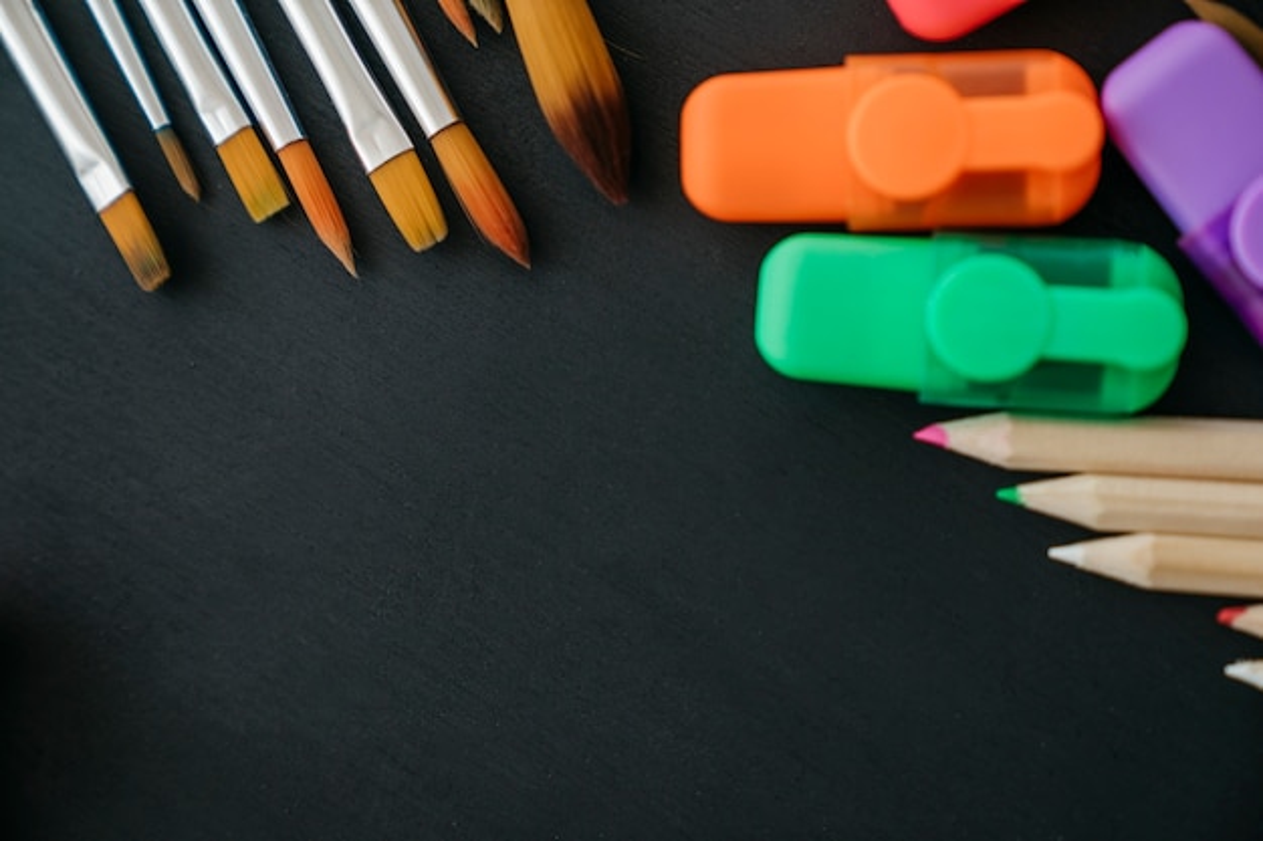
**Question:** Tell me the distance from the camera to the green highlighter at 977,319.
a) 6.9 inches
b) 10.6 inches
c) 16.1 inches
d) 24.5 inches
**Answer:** b) 10.6 inches

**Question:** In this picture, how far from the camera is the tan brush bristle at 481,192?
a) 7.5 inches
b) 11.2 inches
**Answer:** b) 11.2 inches

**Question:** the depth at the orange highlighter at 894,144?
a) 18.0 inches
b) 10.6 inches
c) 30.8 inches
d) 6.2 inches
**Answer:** b) 10.6 inches

